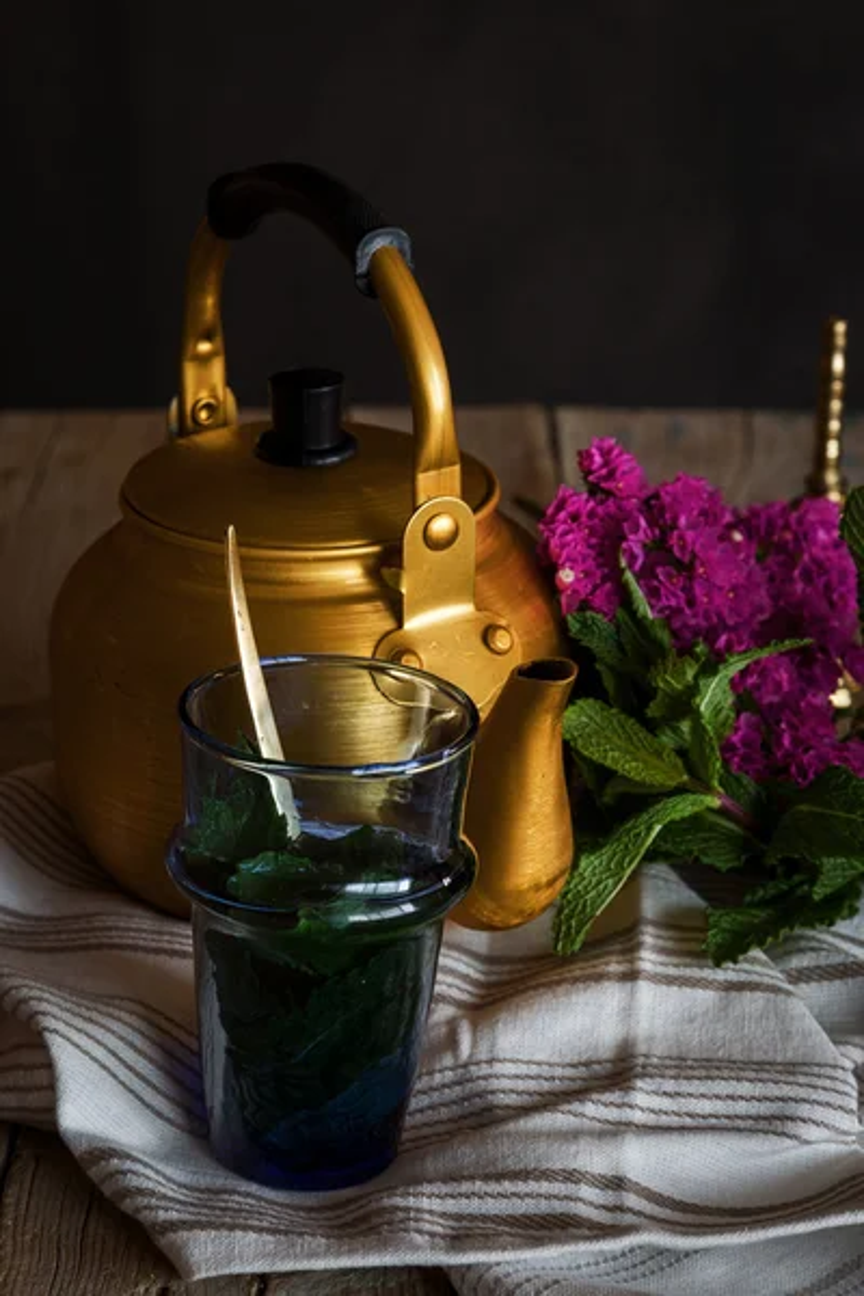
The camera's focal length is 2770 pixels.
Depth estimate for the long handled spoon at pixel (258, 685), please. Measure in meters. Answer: 0.706
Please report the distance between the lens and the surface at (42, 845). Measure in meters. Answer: 0.840
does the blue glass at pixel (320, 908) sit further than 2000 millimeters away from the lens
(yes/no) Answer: no
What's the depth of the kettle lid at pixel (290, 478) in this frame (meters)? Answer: 0.801
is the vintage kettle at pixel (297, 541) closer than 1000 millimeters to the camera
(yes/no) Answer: yes
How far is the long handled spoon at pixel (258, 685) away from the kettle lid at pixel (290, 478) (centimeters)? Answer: 11.2
